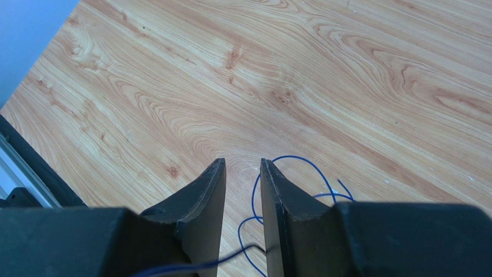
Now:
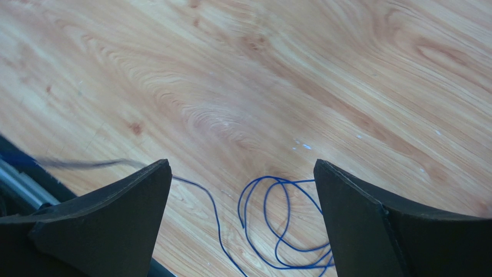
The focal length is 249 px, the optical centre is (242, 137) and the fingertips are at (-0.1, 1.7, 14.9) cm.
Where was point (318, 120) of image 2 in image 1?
[344, 165]
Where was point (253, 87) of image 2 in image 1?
[281, 135]
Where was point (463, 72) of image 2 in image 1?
[486, 119]
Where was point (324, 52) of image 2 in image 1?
[346, 103]
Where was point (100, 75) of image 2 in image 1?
[147, 125]
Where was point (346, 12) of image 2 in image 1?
[364, 68]
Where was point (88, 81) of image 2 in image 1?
[135, 130]
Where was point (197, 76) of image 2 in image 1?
[230, 125]
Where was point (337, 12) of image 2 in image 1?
[356, 68]
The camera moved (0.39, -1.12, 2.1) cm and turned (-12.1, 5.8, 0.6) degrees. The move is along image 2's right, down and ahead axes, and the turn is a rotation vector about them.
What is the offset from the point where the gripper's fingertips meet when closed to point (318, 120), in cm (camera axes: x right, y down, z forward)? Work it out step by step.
In image 1: (344, 165)
Lens distortion: small
Without the rotation = (344, 165) rotated by (12.1, -5.8, -0.6) degrees = (316, 111)
Disparity in y = 111 - 120 = -9 px, too small to triangulate
Depth by eye ≈ 26.2 cm
Right of the camera = (x - centre x) × depth / focal length = (318 - 242) × 26.2 / 249 = 8.0 cm
Down from the camera = (y - centre y) × depth / focal length = (120 - 137) × 26.2 / 249 = -1.8 cm
From the fingertips = (right, down, depth) - fingertips = (8.0, -1.8, 26.2) - (-0.1, 1.7, 14.9) = (8.1, -3.5, 11.3) cm
Would closing now pinch that exact spot? no
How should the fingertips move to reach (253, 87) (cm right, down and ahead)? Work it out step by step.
In image 1: (281, 135)
Lens distortion: small
Without the rotation = (281, 135) rotated by (12.1, -5.8, -0.6) degrees = (256, 82)
Disparity in y = 82 - 87 = -5 px, too small to triangulate
Depth by eye ≈ 27.3 cm
Right of the camera = (x - centre x) × depth / focal length = (253 - 242) × 27.3 / 249 = 1.2 cm
Down from the camera = (y - centre y) × depth / focal length = (87 - 137) × 27.3 / 249 = -5.5 cm
From the fingertips = (right, down, depth) - fingertips = (1.2, -5.5, 27.3) - (-0.1, 1.7, 14.9) = (1.3, -7.2, 12.4) cm
Would closing now pinch that exact spot? no
